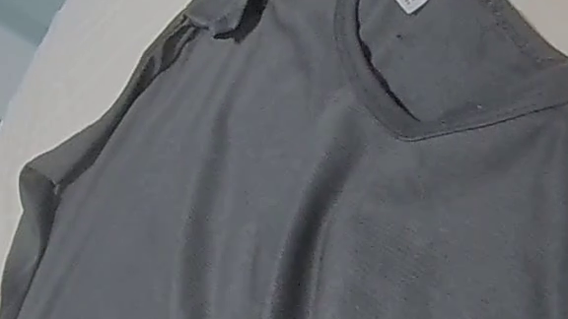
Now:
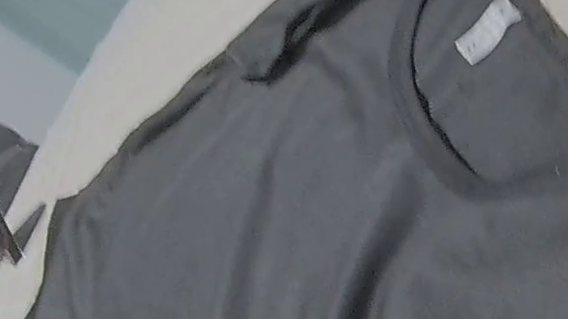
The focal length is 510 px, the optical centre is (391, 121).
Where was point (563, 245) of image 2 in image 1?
[486, 174]
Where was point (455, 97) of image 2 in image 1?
[394, 46]
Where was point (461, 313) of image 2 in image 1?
[396, 239]
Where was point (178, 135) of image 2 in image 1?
[138, 96]
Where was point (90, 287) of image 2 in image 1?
[57, 249]
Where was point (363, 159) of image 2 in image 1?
[310, 107]
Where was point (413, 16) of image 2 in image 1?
out of view
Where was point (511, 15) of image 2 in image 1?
out of view
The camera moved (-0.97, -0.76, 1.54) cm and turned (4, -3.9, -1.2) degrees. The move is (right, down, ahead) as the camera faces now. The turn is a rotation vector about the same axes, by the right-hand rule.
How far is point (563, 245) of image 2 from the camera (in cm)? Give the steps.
In image 1: (486, 174)
Lens distortion: too large to triangulate
Estimated depth ~ 14.7 cm
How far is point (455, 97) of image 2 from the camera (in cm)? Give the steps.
In image 1: (394, 46)
Lens distortion: small
Corrected for the turn = (394, 46) rotated by (-4, 3.9, 1.2) degrees = (430, 82)
Parallax in x = 430 - 455 = -25 px
Pixels from centre = 430 - 391 = 39 px
Depth = (focal length * move right - pixels from centre * move ahead) / parallax = (510 * (-0.97) - 39 * 1.54) / (-25) = (-494.7 - 60.06) / (-25) = -554.76 / (-25) = 22.2 cm
